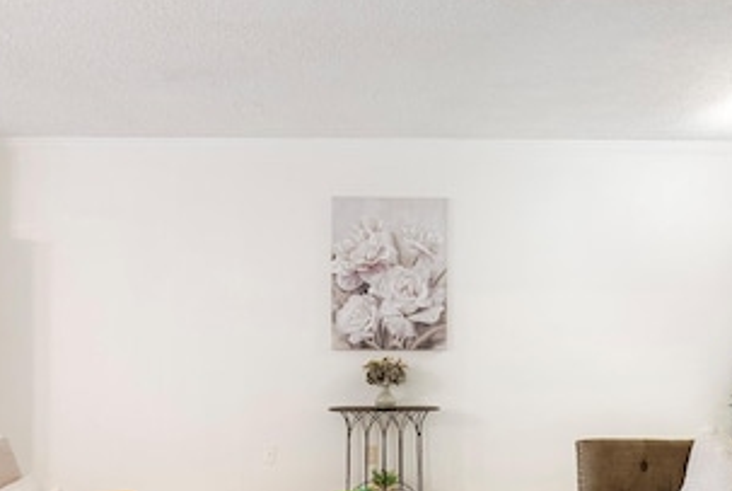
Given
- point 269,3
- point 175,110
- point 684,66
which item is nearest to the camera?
point 269,3

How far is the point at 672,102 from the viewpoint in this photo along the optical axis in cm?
459

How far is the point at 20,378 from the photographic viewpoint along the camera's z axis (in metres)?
5.25

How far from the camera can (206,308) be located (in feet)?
17.5

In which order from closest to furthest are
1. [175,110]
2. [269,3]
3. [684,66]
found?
[269,3] → [684,66] → [175,110]

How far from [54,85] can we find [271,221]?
1.69 m

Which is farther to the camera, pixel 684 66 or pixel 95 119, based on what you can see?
pixel 95 119

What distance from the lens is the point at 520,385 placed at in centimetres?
528

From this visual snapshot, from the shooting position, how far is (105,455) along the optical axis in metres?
5.19

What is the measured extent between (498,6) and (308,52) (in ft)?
3.26

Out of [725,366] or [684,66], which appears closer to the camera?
[684,66]

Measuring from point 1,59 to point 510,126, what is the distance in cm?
307

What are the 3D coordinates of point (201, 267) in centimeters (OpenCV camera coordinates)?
(-119, 18, 536)

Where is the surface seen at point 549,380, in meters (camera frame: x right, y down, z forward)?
(1.32, 0.99, 5.29)

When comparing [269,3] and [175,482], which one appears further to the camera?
[175,482]

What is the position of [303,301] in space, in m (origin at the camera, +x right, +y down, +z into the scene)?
(-0.45, 0.42, 5.33)

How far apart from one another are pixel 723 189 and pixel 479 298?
75.5 inches

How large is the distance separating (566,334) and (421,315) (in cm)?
106

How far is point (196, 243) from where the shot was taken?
5.38 metres

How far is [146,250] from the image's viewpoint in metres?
5.38

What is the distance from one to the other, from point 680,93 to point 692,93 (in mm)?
67

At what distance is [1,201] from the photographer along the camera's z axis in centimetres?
540
